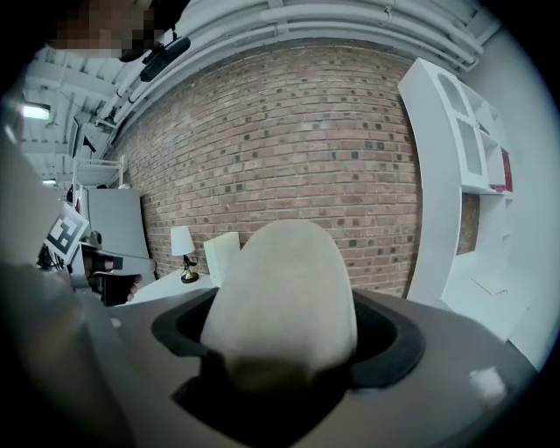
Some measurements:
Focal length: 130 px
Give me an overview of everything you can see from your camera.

A pale, rounded gripper tip on a black mount fills the lower middle of the wide-angle view, above a grey surface. Behind it is a brick wall with a table lamp to the left and a tall white shelving unit to the right. White pipes and beams run across the ceiling, and a black-and-white square marker is visible at the far left.

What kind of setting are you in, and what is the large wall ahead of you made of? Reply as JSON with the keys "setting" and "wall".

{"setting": "indoor room", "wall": "brick"}

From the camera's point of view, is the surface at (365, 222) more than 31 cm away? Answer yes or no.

Yes.

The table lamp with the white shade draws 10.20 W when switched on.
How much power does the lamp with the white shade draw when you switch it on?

The lamp draws 10.20 W when switched on.

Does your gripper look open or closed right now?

It looks closed.

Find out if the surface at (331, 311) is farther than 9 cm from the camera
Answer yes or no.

No.

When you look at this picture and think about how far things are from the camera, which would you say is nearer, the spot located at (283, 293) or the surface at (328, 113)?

Checking the spot located at (283, 293) against the surface at (328, 113), the one with less depth is the spot located at (283, 293).

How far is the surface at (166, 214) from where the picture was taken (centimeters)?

The z-distance from the camera to the surface at (166, 214) is 89.1 cm.

